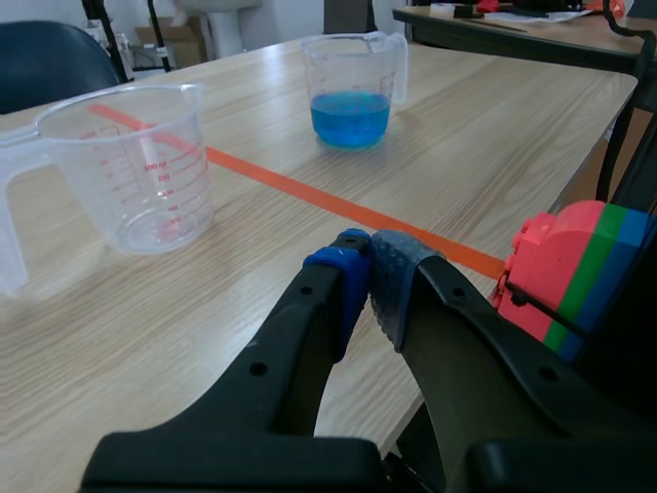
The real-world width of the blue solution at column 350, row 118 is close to 2.8 inches.
